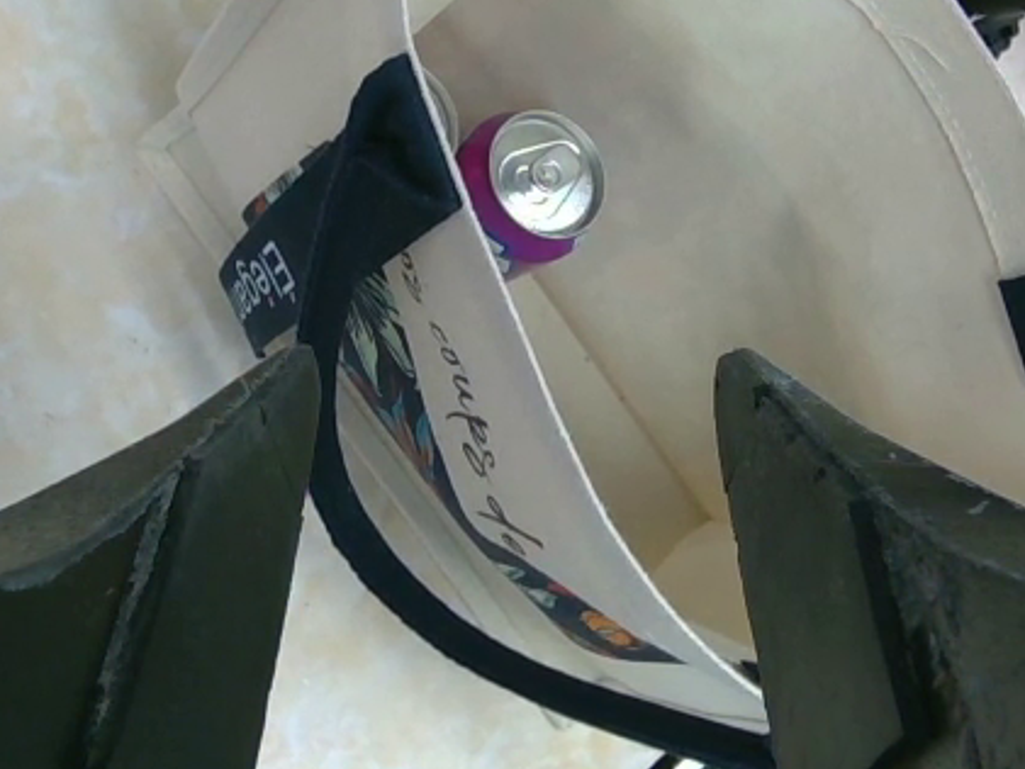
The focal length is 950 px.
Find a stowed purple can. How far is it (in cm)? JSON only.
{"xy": [534, 176], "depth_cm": 37.8}
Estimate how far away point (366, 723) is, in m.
0.41
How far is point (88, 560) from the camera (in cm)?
7.3
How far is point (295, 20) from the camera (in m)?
0.29
